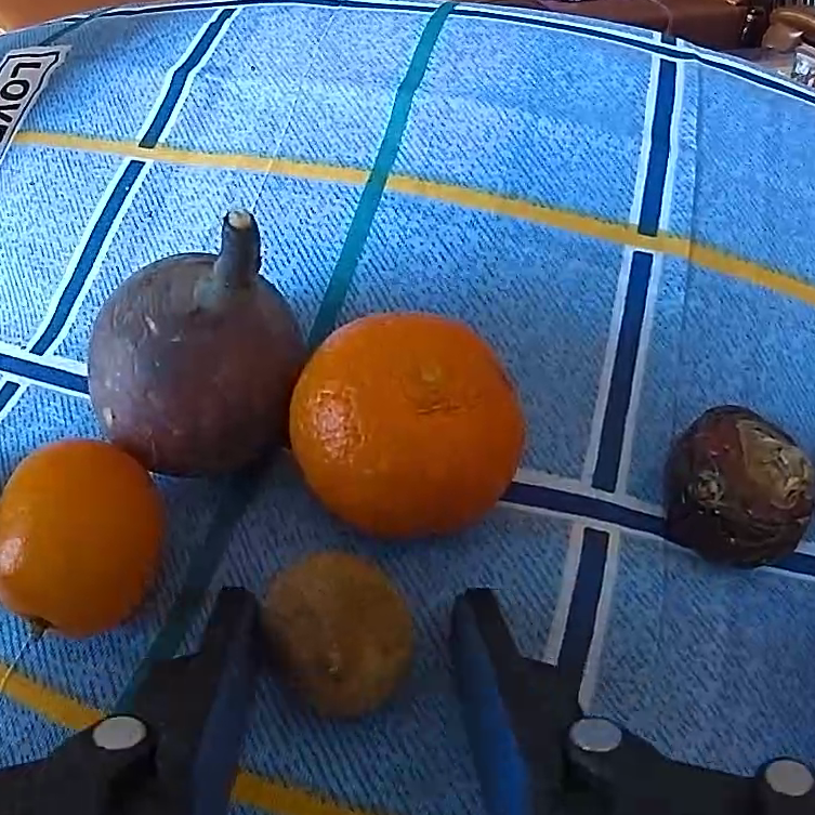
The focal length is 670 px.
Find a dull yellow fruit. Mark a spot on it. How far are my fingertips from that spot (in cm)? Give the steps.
Where the fingertips would meet: pixel (354, 617), depth ≈ 12.9 cm
Dull yellow fruit: pixel (339, 629), depth ≈ 10.6 cm
Forward = object depth - fingertip depth = 10.6 - 12.9 = -2.3 cm
Right of the fingertips ≈ -0.3 cm
Down from the fingertips ≈ -0.5 cm
Straight-line distance = sqrt(forward^2 + right^2 + down^2) = sqrt((-2.3)^2 + (-0.3)^2 + (-0.5)^2) = 2.4 cm
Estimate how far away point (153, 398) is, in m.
0.123
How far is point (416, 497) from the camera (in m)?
0.121
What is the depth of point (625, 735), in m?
0.071
